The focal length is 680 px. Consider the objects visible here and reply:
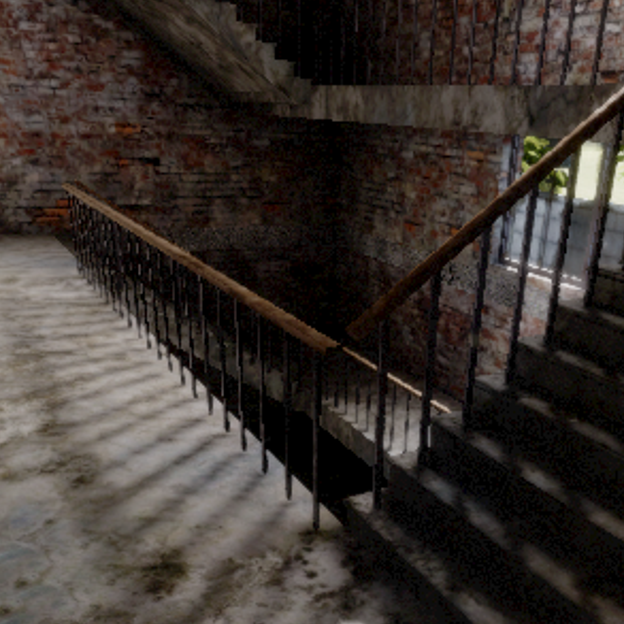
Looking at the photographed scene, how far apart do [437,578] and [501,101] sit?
13.0 ft

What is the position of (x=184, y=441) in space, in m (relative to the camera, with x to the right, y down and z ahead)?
(-0.64, 0.69, 3.52)

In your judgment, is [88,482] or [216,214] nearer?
[88,482]

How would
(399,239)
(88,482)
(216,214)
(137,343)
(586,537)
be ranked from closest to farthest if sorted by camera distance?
(586,537)
(88,482)
(137,343)
(399,239)
(216,214)

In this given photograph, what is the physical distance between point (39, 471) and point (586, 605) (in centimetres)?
249

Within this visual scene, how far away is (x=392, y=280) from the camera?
9.67 m

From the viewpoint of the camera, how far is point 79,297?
6309 mm

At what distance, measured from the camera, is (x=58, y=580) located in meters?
2.42

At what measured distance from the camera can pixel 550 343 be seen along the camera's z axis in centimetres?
280

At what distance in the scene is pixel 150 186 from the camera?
9727 millimetres

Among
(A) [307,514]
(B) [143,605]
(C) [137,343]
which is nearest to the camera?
(B) [143,605]

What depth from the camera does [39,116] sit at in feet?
29.6

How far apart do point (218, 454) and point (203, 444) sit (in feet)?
0.49

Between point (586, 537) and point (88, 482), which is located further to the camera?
point (88, 482)

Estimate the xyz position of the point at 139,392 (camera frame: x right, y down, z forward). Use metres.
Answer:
(-1.00, 0.52, 4.17)

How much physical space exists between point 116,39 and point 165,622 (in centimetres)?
833

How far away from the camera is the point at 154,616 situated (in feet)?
7.27

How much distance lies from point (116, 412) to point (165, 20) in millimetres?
5778

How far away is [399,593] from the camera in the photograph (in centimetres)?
230

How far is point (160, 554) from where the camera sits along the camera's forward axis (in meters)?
2.56

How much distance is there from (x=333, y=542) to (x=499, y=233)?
19.0 feet

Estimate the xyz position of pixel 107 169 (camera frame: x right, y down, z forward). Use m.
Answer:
(-2.49, -1.66, 9.46)
